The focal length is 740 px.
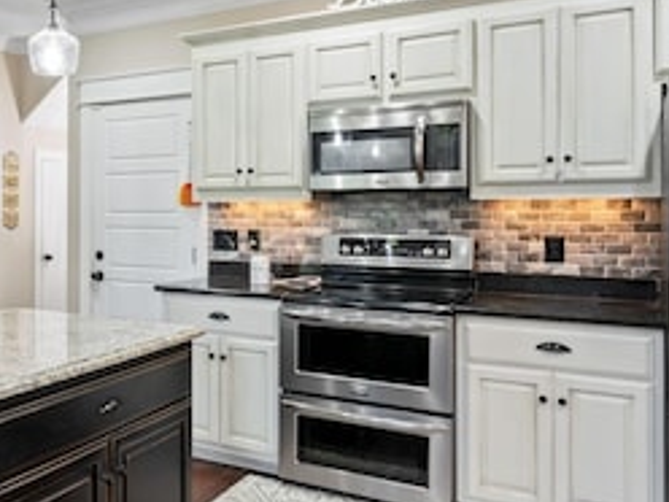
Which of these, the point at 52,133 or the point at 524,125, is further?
the point at 52,133

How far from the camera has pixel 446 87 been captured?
3.84 meters

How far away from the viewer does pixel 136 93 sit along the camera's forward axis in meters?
4.93

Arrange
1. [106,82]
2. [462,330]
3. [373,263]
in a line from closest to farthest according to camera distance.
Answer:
[462,330] → [373,263] → [106,82]

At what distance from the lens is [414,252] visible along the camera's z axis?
4.13 meters

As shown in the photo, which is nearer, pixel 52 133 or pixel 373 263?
pixel 373 263

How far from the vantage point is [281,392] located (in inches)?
150

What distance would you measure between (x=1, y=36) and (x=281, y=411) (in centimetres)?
396

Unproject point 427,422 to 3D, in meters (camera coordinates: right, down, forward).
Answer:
(0.38, 0.77, 3.55)

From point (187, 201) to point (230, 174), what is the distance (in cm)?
58

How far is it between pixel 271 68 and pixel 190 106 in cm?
86

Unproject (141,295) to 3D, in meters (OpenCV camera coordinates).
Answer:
(-1.35, 0.31, 4.98)

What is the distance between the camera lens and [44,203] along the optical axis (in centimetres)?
675

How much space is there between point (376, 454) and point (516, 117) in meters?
1.72

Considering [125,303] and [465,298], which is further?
[125,303]

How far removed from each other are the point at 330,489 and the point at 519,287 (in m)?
1.40

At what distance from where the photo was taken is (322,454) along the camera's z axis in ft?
12.3

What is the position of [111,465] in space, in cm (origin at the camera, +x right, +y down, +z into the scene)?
(-69, 66, 219)

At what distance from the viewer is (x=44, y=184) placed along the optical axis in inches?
266

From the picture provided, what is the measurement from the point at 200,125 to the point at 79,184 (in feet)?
4.35

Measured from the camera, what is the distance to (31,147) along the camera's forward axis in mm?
6260

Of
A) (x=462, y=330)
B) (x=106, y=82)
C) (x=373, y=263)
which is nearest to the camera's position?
(x=462, y=330)

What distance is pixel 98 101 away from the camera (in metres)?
5.05
